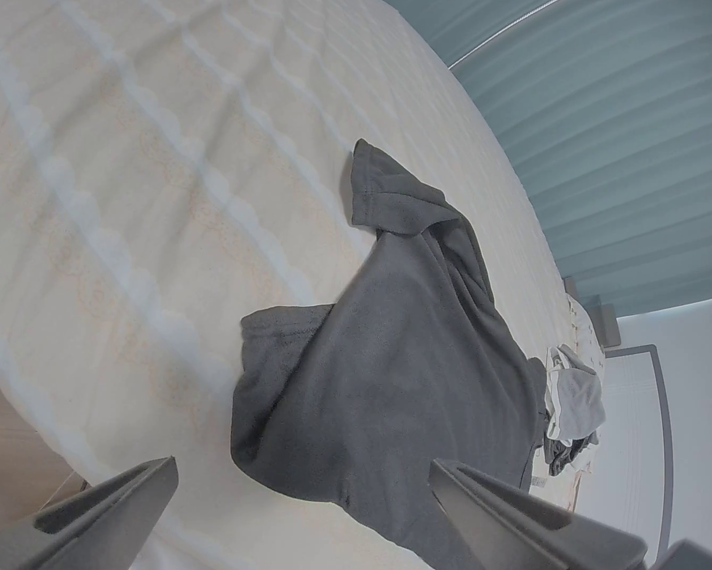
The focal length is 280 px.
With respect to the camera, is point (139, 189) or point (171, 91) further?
point (171, 91)

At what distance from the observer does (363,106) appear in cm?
31.5

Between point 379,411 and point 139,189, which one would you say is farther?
point 379,411

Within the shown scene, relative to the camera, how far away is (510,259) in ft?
1.82

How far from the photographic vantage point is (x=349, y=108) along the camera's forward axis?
29.1 cm

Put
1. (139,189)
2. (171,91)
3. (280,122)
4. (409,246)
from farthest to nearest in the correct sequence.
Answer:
(409,246) > (280,122) > (171,91) > (139,189)

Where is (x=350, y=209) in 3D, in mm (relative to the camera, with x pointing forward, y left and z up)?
(231, 4, 63)

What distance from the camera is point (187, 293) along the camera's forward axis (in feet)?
0.40

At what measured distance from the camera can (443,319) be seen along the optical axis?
0.27m

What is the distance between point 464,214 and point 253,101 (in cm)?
33.6

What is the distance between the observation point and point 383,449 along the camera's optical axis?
6.87 inches

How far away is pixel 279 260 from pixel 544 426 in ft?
2.16

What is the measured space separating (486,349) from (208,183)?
1.122ft

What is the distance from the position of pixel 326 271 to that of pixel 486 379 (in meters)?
0.24

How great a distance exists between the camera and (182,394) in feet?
0.35

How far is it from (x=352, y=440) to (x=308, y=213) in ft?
0.52

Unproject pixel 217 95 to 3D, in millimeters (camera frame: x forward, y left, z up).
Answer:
(172, 95, 147)

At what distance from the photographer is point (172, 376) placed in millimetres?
106

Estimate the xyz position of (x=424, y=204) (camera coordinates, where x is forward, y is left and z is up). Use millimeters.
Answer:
(237, -59, 69)

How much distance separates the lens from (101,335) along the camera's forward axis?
8.9 cm

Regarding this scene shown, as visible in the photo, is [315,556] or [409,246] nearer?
[315,556]

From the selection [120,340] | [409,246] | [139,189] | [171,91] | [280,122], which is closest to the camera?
[120,340]

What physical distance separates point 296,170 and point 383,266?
0.324ft
